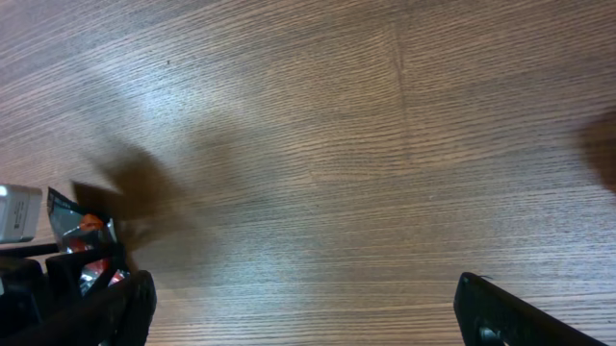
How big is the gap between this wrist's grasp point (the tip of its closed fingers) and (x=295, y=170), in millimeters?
159

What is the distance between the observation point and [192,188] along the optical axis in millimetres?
275

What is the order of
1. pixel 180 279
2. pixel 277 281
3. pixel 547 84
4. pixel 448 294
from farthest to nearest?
pixel 180 279 → pixel 277 281 → pixel 448 294 → pixel 547 84

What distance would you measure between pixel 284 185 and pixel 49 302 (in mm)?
190

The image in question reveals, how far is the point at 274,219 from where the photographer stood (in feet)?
0.88

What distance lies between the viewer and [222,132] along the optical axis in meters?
0.25

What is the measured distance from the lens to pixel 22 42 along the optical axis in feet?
0.87

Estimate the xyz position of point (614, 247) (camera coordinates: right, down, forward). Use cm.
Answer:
(21.5, 5.2, 21.6)

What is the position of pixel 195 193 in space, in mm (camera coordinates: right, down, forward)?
(-97, 19, 277)

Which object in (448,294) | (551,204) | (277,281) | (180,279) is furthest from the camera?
(180,279)

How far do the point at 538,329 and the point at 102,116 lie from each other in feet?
1.04

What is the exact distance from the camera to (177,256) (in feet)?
1.00

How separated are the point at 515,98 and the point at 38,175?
422 mm

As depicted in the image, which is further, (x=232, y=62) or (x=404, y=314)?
(x=404, y=314)

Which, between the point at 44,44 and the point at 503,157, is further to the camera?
the point at 44,44

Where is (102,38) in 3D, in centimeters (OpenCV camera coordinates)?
(-16.4, -10.8, 25.0)

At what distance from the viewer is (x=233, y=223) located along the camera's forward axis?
0.28 metres

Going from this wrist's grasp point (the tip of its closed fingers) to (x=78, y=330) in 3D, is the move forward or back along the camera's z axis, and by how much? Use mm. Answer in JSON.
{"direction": "back", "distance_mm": 31}

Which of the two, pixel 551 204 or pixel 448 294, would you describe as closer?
pixel 551 204

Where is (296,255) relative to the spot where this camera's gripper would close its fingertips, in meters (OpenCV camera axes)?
(-0.007, 0.038, 0.179)

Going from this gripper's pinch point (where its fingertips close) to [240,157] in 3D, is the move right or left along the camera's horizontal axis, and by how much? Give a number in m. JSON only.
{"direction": "left", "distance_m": 0.053}

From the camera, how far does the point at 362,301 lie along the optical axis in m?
0.28

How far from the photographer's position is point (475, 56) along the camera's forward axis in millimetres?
198

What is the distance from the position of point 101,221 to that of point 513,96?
0.36 m

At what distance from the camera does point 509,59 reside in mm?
194

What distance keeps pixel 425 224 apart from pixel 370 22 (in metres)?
0.15
